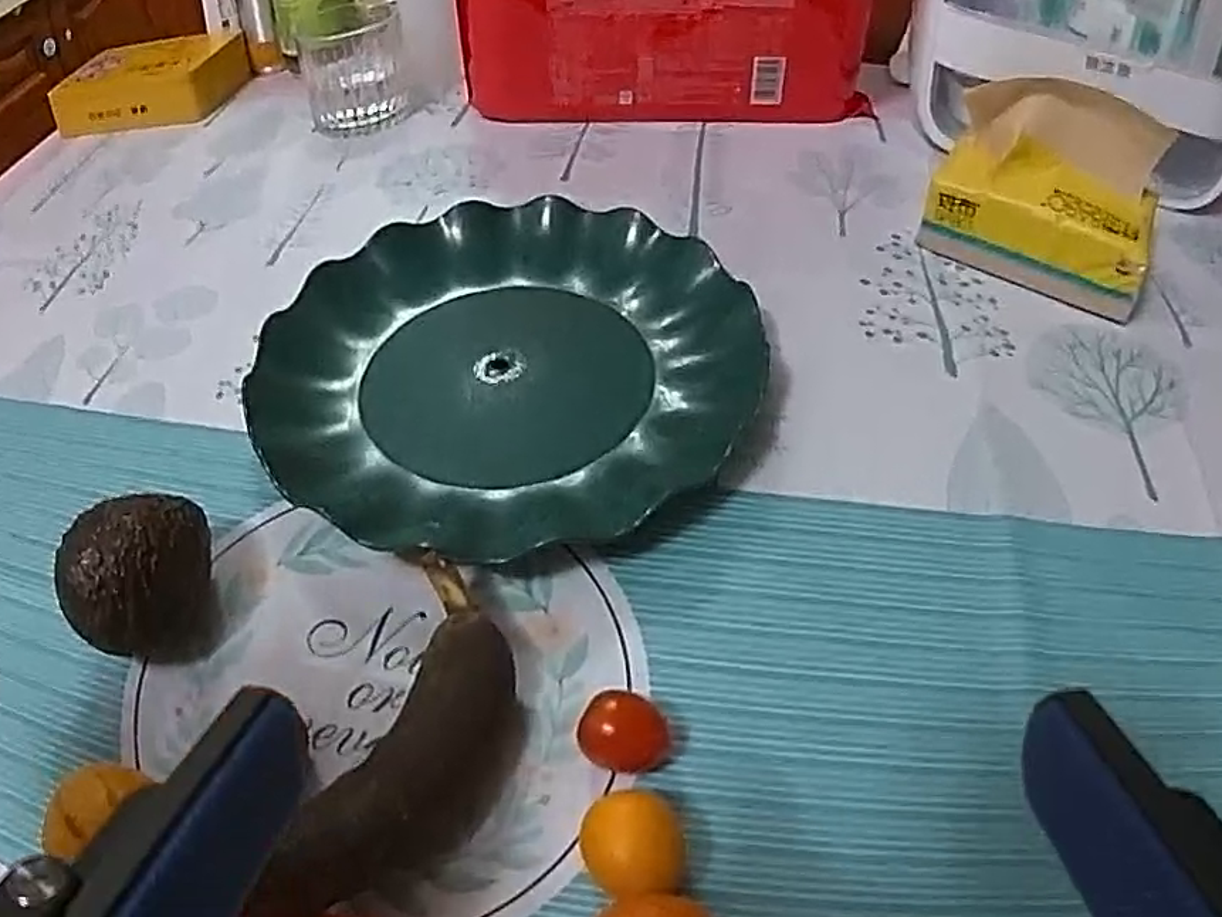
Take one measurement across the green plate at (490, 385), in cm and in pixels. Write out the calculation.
Real size ≈ 23.8 cm
Edges: (250, 433), (761, 322)
Size in pixels = √((761 − 250)² + (433 − 322)²) = 523 px
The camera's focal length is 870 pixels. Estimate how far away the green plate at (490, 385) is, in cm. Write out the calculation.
Depth = focal length × real size / size in pixels = 870 × 23.8 / 523 = 39.6 cm
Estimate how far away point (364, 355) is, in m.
0.409
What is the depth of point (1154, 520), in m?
0.351
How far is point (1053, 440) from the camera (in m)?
0.384
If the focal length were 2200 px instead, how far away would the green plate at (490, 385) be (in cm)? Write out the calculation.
Depth = focal length × real size / size in pixels = 2200 × 23.8 / 523 = 100.1 cm
